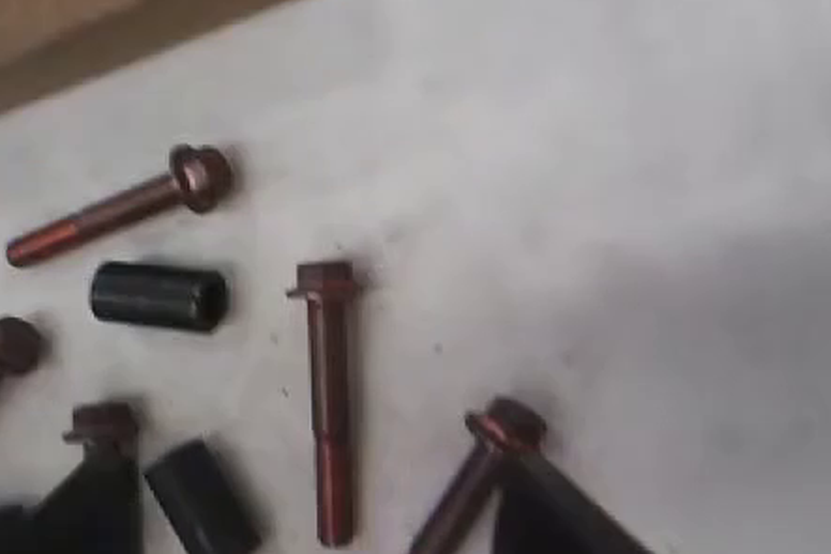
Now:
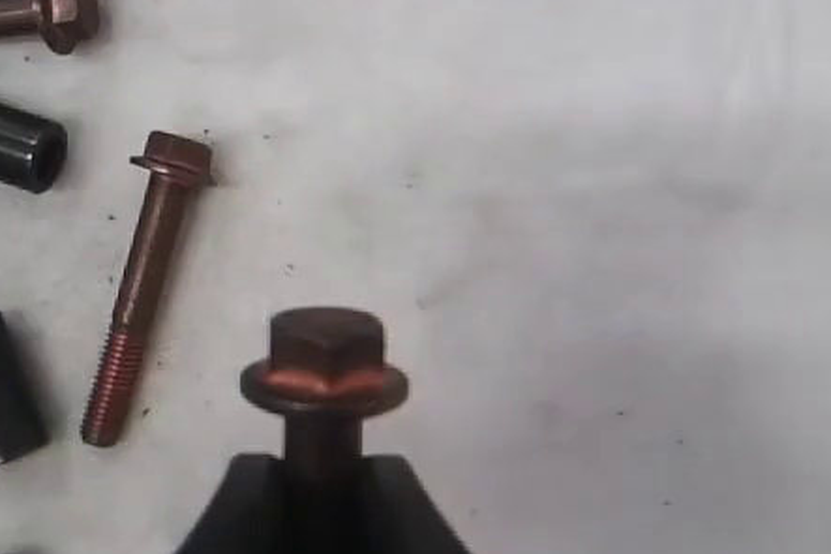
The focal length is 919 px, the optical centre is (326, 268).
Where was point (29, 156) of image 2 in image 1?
[193, 304]
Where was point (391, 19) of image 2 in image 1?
[474, 110]
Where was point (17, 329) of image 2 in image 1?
[217, 449]
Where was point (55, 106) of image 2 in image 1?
[209, 257]
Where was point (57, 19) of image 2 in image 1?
[195, 189]
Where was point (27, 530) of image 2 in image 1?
out of view
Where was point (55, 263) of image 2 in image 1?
[237, 388]
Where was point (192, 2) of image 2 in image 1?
[302, 141]
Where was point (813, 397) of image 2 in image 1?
out of view
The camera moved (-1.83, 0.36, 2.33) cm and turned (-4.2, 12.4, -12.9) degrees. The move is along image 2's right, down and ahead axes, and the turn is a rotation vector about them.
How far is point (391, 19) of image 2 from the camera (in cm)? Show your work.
In image 1: (474, 110)
Lens distortion: small
With the camera's turn undone = (474, 110) rotated by (4.2, -12.4, 12.9) degrees = (315, 58)
Shift in x = 315 - 391 = -76 px
Pixels from centre = 315 - 326 = -11 px
Depth = (focal length * move right - pixels from centre * move ahead) / shift = (919 * (-1.83) - (-11) * 2.33) / (-76) = (-1681.77 - (-25.63)) / (-76) = -1656.14 / (-76) = 21.8 cm
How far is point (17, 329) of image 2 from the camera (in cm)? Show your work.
In image 1: (217, 449)
Lens distortion: small
With the camera's turn undone = (217, 449) rotated by (4.2, -12.4, 12.9) degrees = (-22, 335)
Shift in x = -22 - 17 = -39 px
Pixels from centre = -22 - 326 = -348 px
Depth = (focal length * move right - pixels from centre * move ahead) / shift = (919 * (-1.83) - (-348) * 2.33) / (-39) = (-1681.77 - (-810.84)) / (-39) = -870.93 / (-39) = 22.3 cm
